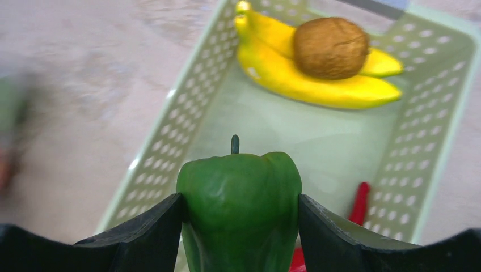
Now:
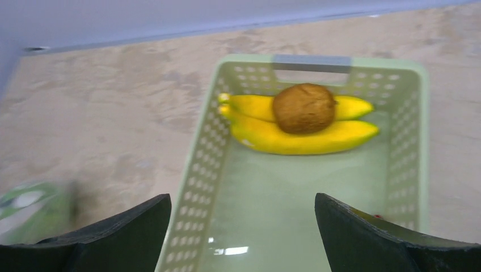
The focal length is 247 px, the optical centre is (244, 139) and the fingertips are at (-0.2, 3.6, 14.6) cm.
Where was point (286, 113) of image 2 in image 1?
[311, 47]
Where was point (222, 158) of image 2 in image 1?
[218, 83]
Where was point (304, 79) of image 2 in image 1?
[338, 14]
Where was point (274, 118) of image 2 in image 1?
[291, 52]
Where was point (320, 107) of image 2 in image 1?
[351, 51]
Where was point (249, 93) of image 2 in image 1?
[267, 15]
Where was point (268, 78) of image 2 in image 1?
[297, 1]
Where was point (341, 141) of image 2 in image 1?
[358, 98]
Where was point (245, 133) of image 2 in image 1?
[254, 60]
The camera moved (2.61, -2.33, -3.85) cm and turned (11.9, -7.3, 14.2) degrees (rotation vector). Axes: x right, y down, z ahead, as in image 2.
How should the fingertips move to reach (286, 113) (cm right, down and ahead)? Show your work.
Same point in image 1: (311, 47)
Lens distortion: small
Without the rotation = (311, 47) rotated by (-11.9, 7.3, -14.2) degrees = (322, 82)
Shift in x = 322 − 286 = 36 px
Pixels from centre = 322 − 244 = 78 px
Depth = (focal length × move right − pixels from centre × move ahead) ÷ shift = (247 × 2.61 − 78 × (-3.85)) ÷ 36 = (644.67 − (-300.3)) ÷ 36 = 944.97 ÷ 36 = 26.2 cm
Right of the camera = (x − centre x) × depth ÷ focal length = (286 − 244) × 26.2 ÷ 247 = 4.5 cm
Down from the camera = (y − centre y) × depth ÷ focal length = (113 − 139) × 26.2 ÷ 247 = -2.8 cm
From the fingertips = (right, down, depth) − fingertips = (4.5, -2.8, 26.2) − (-0.2, 3.6, 14.6) = (4.7, -6.4, 11.6) cm
Between the fingers? no
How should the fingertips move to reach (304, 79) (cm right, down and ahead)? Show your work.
Same point in image 1: (338, 14)
Lens distortion: small
Without the rotation = (338, 14) rotated by (-11.9, 7.3, -14.2) degrees = (339, 47)
Shift in x = 339 − 304 = 35 px
Pixels from centre = 339 − 244 = 95 px
Depth = (focal length × move right − pixels from centre × move ahead) ÷ shift = (247 × 2.61 − 95 × (-3.85)) ÷ 35 = (644.67 − (-365.75)) ÷ 35 = 1010.42 ÷ 35 = 28.9 cm
Right of the camera = (x − centre x) × depth ÷ focal length = (304 − 244) × 28.9 ÷ 247 = 7.0 cm
Down from the camera = (y − centre y) × depth ÷ focal length = (79 − 139) × 28.9 ÷ 247 = -7.0 cm
From the fingertips = (right, down, depth) − fingertips = (7.0, -7.0, 28.9) − (-0.2, 3.6, 14.6) = (7.2, -10.6, 14.3) cm
Between the fingers? no
